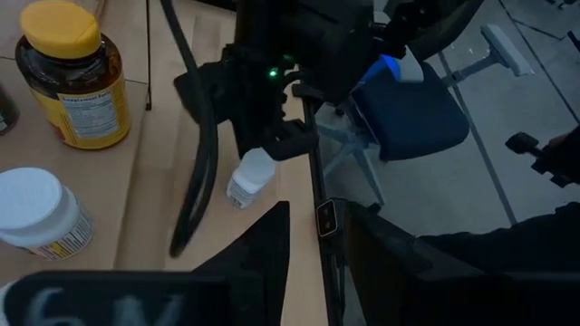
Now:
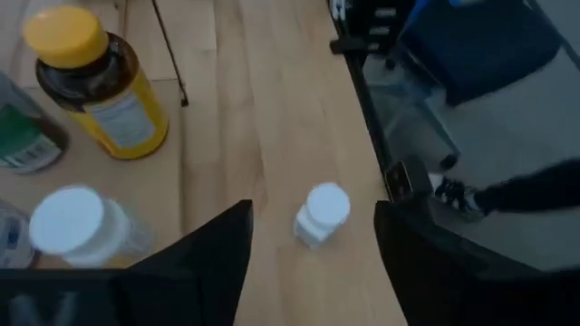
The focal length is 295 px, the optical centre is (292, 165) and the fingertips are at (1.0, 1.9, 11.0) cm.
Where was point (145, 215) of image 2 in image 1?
[89, 206]
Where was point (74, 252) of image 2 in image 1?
[22, 230]
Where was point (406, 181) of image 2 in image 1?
[333, 218]
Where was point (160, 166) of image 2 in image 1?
[113, 162]
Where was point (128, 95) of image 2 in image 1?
[104, 94]
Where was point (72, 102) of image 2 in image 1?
[45, 86]
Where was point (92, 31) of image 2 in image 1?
[90, 33]
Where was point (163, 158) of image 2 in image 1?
[117, 155]
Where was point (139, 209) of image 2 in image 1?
[82, 200]
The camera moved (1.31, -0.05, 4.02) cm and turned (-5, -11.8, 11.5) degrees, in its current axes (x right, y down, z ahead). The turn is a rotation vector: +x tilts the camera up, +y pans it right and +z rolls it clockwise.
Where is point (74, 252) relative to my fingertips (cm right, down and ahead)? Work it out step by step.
Same point in image 1: (22, 230)
Lens distortion: small
Corrected for the turn = (22, 230) rotated by (5, 11.8, -11.5) degrees = (133, 235)
Parallax in x = 133 − 74 = 59 px
Pixels from centre = 133 − 292 = -159 px
Depth = (focal length × move right − pixels from centre × move ahead) / parallax = (295 × 1.31 − (-159) × 4.02) / 59 = (386.45 − (-639.18)) / 59 = 1025.63 / 59 = 17.4 cm
Right of the camera ≈ -13.1 cm
Down from the camera ≈ 5.2 cm
From the fingertips = (right, down, depth) − fingertips = (-13.1, 5.2, 17.4) − (1.0, 1.9, 11.0) = (-14.1, 3.3, 6.4) cm
Between the fingers? no
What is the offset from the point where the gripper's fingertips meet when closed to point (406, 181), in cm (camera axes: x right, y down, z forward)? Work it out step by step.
Same point in image 1: (333, 218)
Lens distortion: small
Corrected for the turn = (333, 218) rotated by (5, 11.8, -11.5) degrees = (404, 178)
Parallax in y = 178 − 181 = -3 px, too small to triangulate
Depth ≈ 32.1 cm
Right of the camera = (x − centre x) × depth / focal length = (406 − 292) × 32.1 / 295 = 12.4 cm
Down from the camera = (y − centre y) × depth / focal length = (181 − 165) × 32.1 / 295 = 1.7 cm
From the fingertips = (right, down, depth) − fingertips = (12.4, 1.7, 32.1) − (1.0, 1.9, 11.0) = (11.4, -0.2, 21.1) cm
Between the fingers? no
